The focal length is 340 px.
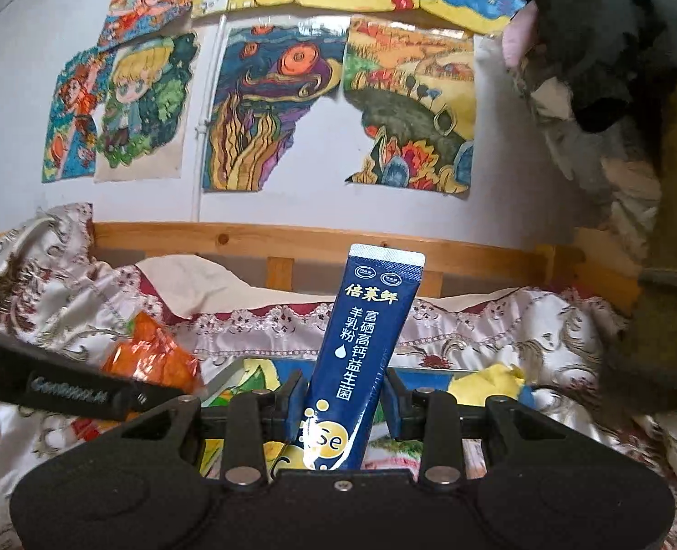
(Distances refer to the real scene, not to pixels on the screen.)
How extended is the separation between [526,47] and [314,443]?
541mm

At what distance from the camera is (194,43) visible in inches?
23.13

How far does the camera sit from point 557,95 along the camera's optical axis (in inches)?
15.32

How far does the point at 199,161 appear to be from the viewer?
0.64 m

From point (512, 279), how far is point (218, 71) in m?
0.72

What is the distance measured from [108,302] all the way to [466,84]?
29.98 inches

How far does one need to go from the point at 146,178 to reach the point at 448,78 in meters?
0.67

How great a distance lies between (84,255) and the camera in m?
0.53

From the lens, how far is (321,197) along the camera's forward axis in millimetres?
638

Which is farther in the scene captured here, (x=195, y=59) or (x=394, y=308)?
(x=195, y=59)

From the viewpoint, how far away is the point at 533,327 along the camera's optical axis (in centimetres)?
39.9

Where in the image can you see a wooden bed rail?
(249,237)

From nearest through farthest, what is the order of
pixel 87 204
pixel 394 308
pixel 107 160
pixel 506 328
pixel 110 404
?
pixel 110 404 < pixel 394 308 < pixel 506 328 < pixel 87 204 < pixel 107 160

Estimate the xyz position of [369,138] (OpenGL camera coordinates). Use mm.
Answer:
(57, 261, -613)

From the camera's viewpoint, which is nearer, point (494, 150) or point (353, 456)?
point (353, 456)

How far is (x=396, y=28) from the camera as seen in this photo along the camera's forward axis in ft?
1.85

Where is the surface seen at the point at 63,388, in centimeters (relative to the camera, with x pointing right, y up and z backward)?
(-9.9, -3.8, -8.7)

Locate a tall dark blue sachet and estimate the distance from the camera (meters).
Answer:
(366, 340), 0.146 meters

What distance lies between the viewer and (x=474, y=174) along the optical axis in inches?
23.96
